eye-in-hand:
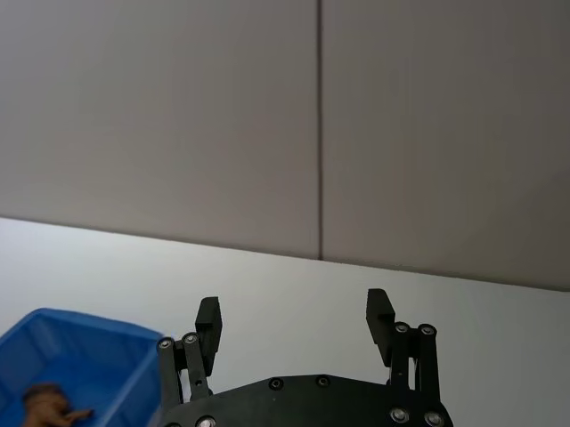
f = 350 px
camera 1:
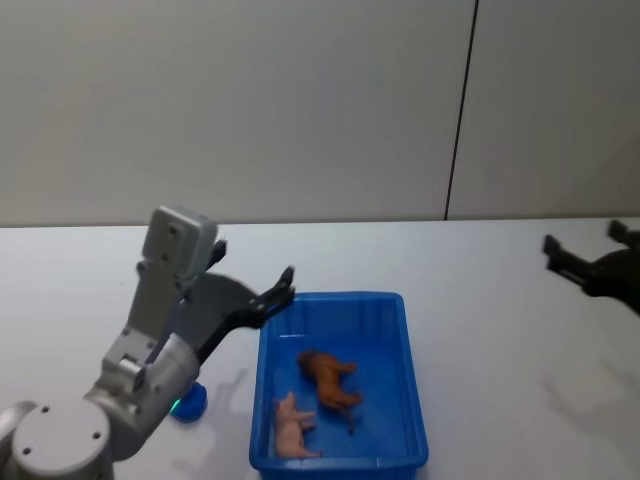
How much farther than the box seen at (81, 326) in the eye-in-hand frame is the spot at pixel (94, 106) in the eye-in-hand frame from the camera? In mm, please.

177 mm

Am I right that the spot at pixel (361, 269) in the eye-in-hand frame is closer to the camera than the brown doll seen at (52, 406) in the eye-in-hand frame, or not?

no

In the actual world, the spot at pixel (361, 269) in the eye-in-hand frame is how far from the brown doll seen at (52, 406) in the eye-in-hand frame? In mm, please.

420 mm

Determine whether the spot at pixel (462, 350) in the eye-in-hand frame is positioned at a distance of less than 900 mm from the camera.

yes

